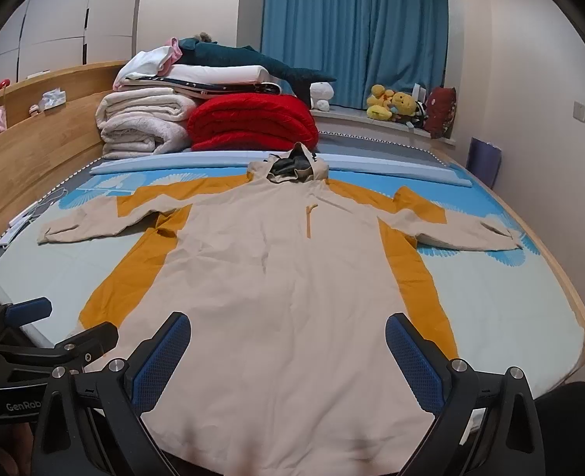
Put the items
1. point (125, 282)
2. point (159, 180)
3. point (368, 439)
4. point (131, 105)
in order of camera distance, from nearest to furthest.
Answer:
point (368, 439), point (125, 282), point (159, 180), point (131, 105)

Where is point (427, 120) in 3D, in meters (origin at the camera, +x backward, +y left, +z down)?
(-1.273, -0.897, -0.783)

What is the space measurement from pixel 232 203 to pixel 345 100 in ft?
5.688

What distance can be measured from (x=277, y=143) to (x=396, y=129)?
841 mm

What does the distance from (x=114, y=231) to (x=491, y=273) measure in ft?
3.014

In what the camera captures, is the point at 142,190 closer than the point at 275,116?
Yes

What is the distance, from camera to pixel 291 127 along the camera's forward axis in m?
0.882

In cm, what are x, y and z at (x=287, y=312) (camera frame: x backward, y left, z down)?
(-31.8, 0.7, 10.1)

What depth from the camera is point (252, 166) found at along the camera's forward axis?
26.61 inches

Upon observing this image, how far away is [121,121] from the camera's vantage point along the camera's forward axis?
32.79 inches

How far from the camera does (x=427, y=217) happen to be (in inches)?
23.18

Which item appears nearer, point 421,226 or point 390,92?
point 421,226

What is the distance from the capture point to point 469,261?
0.458 m

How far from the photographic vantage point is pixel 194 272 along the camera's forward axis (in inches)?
14.36

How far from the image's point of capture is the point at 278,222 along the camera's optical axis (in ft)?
1.709

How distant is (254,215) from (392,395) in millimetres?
447

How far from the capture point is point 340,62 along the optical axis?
1595mm

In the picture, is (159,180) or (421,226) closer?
(421,226)

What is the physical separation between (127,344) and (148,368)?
27.8cm

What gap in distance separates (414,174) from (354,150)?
1.136 ft

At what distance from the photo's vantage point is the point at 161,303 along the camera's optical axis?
1.039 feet

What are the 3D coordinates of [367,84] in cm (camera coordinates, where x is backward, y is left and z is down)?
(-167.4, -64.3, -130.8)

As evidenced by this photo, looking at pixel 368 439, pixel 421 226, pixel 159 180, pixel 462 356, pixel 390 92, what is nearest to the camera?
pixel 368 439
